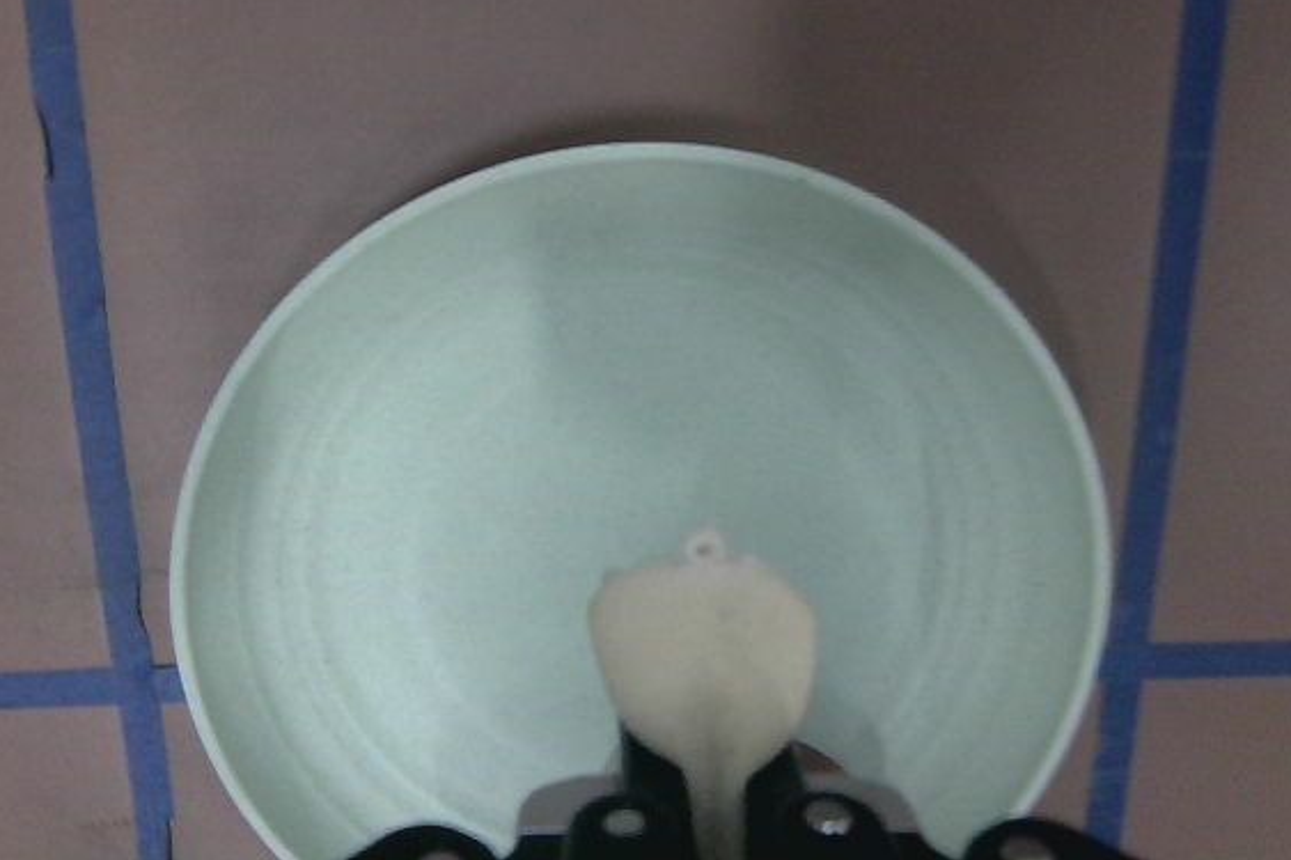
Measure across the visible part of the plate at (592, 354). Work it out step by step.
True size ≈ 19.1 cm
Edge pixels: (176, 521), (1100, 485)
Apparent size = sqrt((1100 - 176)^2 + (521 - 485)^2) = 925 px
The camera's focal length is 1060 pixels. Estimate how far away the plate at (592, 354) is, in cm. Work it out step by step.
Depth = focal length * true size / apparent size = 1060 * 19.1 / 925 = 21.9 cm
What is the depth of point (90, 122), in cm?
22.6
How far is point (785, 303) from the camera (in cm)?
23.3
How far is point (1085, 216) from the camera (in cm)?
23.3
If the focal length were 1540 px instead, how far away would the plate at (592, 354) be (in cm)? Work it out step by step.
Depth = focal length * true size / apparent size = 1540 * 19.1 / 925 = 31.8 cm
